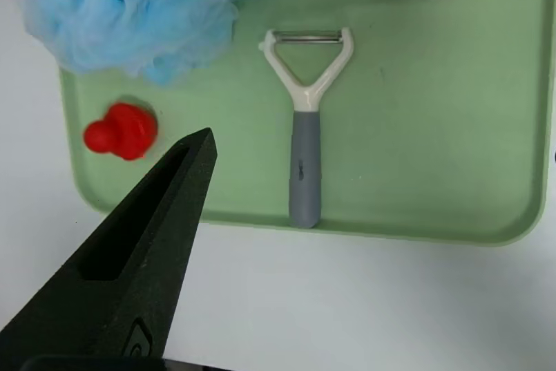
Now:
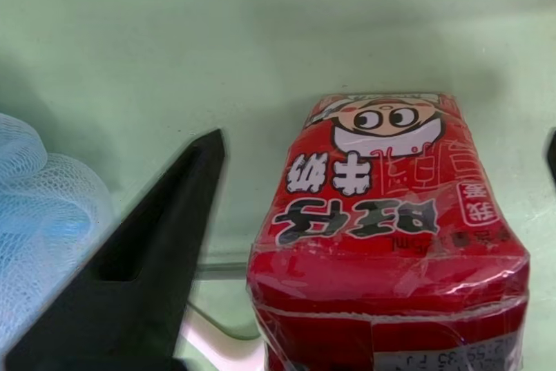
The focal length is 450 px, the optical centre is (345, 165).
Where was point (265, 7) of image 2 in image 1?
out of view
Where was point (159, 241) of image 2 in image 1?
on the gripper
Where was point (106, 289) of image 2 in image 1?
on the gripper
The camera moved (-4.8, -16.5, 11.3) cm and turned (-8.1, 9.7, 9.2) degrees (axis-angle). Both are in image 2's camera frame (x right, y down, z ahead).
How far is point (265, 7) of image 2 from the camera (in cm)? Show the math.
In image 1: out of view, so can't triangulate
Estimated depth ~ 14.4 cm
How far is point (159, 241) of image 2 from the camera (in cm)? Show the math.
In image 1: it moves with the camera, so can't triangulate
Estimated depth ~ 8.3 cm
